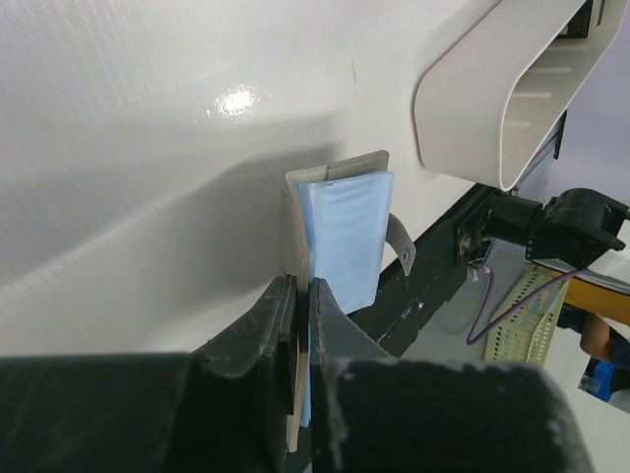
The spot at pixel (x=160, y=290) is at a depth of 207 millimetres.
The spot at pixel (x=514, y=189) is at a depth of 586 millimetres.
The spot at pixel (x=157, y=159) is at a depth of 183 millimetres.
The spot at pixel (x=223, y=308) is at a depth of 244 millimetres.
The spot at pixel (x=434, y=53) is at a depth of 327 millimetres.
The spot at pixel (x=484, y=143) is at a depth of 293 millimetres.
